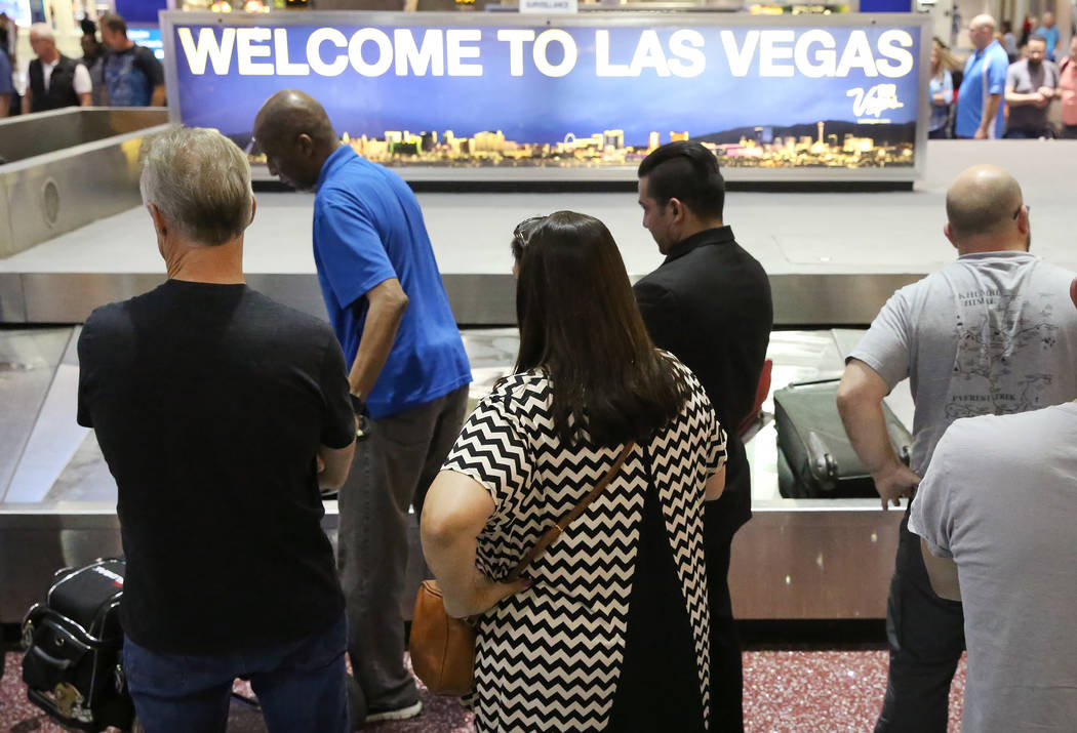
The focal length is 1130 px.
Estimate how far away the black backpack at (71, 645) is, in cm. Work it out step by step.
Edges: (69, 568), (82, 732)
Real size ≈ 36.2 cm
Size in the image = √((82 - 69)² + (732 - 568)²) = 165 px
Distance from the camera = focal length × real size / size in the image = 1130 × 36.2 / 165 = 247.9 cm
